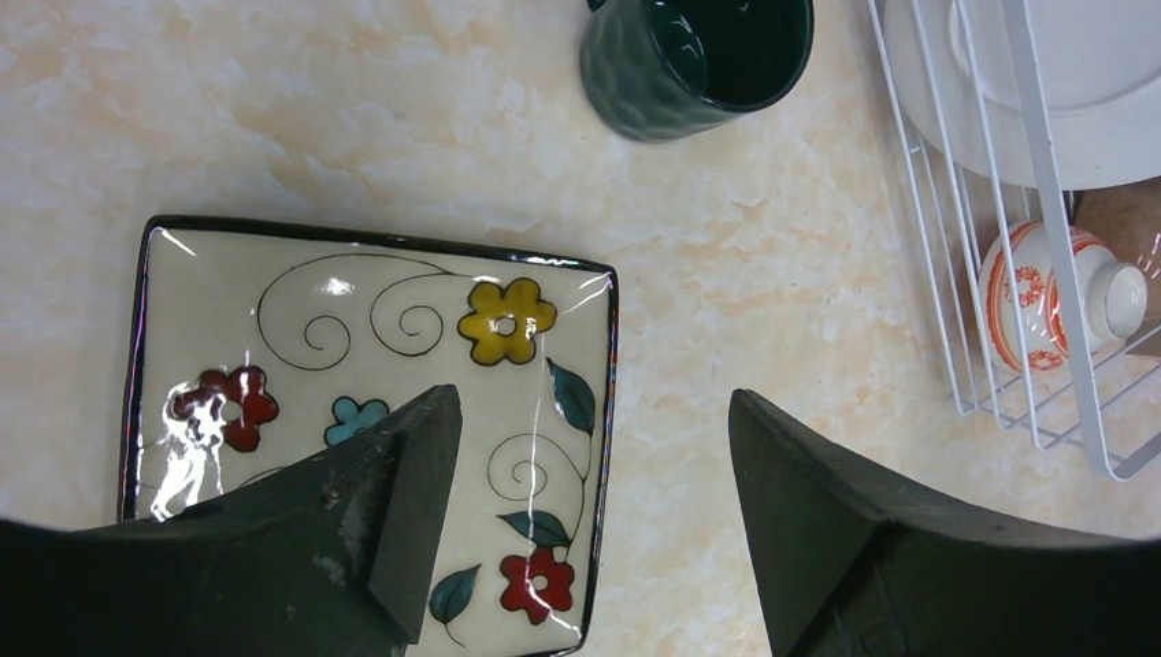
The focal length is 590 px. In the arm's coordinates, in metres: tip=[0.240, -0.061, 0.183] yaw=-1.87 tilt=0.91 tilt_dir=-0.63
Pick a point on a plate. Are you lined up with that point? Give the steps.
Plate: at (304, 322)
Going straight down, the gripper lands at: (467, 360)
Gap right in the picture ≈ -0.073 m
Gap up in the picture ≈ 0.020 m
Picture right, in the arm's axes = (cos(yaw), sin(yaw)) = (cos(-1.87), sin(-1.87)) = (-0.295, -0.956)
Picture up, in the arm's axes = (-sin(yaw), cos(yaw)) = (0.956, -0.295)
Move = gap right × picture right + gap up × picture up = -0.073 × (-0.295, -0.956) + 0.020 × (0.956, -0.295) = (0.041, 0.064) m
Target = tip + move = (0.240, -0.061) + (0.041, 0.064) = (0.281, 0.003) m
Length of the move = √(0.041² + 0.064²) = 0.076 m
Lined up (within 0.02 m)? 0.076 ≥ 0.02, so no
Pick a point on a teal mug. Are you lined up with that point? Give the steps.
Teal mug: at (659, 74)
Going straight down, the gripper lands at: (467, 360)
Gap right in the picture ≈ 0.068 m
Gap up in the picture ≈ 0.126 m
Picture right, in the arm's axes = (cos(yaw), sin(yaw)) = (cos(-1.87), sin(-1.87)) = (-0.295, -0.956)
Picture up, in the arm's axes = (-sin(yaw), cos(yaw)) = (0.956, -0.295)
Move = gap right × picture right + gap up × picture up = 0.068 × (-0.295, -0.956) + 0.126 × (0.956, -0.295) = (0.100, -0.102) m
Target = tip + move = (0.240, -0.061) + (0.100, -0.102) = (0.340, -0.163) m
Length of the move = √(0.100² + (-0.102)²) = 0.143 m
Lined up (within 0.02 m)? 0.143 ≥ 0.02, so no
